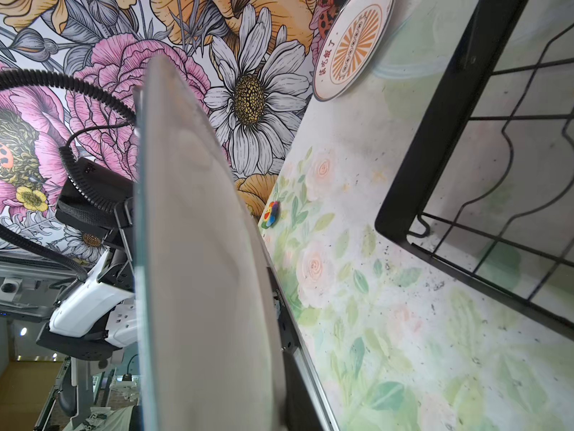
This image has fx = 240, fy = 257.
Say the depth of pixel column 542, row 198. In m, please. 0.208 meters.
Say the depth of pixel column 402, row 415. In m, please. 0.251 meters.
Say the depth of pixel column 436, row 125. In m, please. 0.234 meters.
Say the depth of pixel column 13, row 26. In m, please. 0.408 meters.
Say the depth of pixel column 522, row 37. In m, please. 0.250 meters.
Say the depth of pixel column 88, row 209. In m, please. 0.224 meters.
